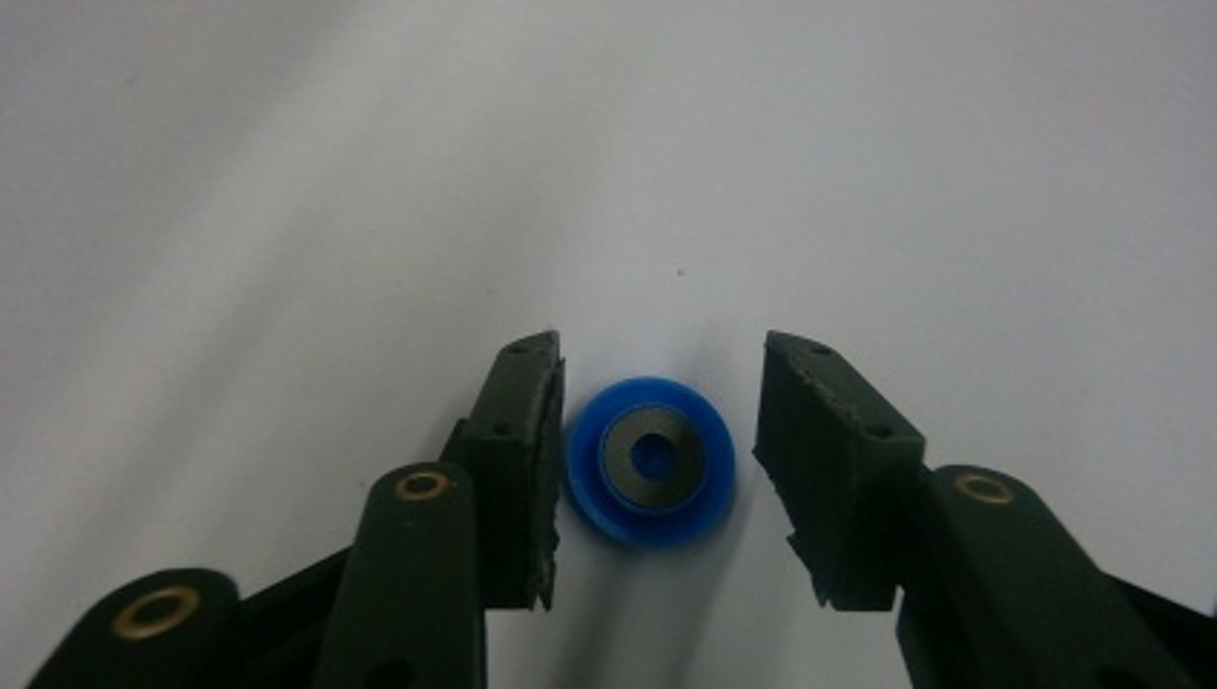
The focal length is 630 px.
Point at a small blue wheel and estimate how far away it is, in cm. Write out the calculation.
Pixel: (693, 512)
Endpoints: (650, 377), (650, 546)
Span in the image = 546 - 377 = 169 px
Actual span ~ 3.0 cm
Distance from the camera = focal length * actual span / span in the image = 630 * 3.0 / 169 = 11.2 cm
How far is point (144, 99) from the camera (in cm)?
13.6
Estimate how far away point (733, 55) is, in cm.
15.6
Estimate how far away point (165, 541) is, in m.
0.105
